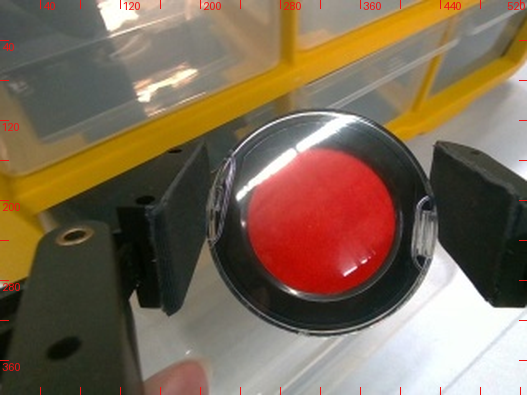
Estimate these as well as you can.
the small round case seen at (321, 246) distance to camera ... 0.09 meters.
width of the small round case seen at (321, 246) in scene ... 0.06 meters.
